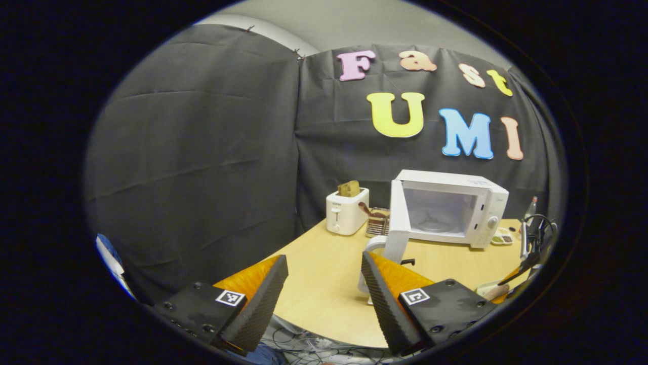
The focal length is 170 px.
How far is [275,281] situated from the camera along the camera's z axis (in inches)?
3.88

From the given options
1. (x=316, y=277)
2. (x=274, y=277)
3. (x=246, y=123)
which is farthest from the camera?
(x=246, y=123)

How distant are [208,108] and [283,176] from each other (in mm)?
629

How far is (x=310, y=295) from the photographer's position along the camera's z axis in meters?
0.31

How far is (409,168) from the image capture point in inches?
33.15

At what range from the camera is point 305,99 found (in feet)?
3.22

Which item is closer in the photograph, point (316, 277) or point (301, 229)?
point (316, 277)

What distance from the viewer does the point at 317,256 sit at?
1.614ft

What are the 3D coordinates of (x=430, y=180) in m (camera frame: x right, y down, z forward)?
(0.349, -0.017, 0.455)

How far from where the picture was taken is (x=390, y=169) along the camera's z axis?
0.88 m

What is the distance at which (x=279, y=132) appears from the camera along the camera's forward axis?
35.64 inches

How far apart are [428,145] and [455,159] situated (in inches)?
7.95

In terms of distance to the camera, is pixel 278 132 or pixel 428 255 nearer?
pixel 428 255

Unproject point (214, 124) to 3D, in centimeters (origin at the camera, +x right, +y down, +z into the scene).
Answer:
(-50.7, -31.4, 56.6)

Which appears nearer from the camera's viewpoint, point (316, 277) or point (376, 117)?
point (316, 277)

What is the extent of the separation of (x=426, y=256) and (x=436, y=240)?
8.6cm

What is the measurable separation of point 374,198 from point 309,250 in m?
0.56

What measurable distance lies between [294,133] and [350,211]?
29.24 inches

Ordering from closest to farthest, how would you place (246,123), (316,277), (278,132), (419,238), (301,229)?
1. (316,277)
2. (419,238)
3. (246,123)
4. (278,132)
5. (301,229)

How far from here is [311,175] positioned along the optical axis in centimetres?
106.7

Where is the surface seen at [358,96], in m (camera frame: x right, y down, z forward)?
(0.213, -0.632, 0.859)

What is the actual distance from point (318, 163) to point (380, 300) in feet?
3.29

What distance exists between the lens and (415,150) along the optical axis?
2.617 ft
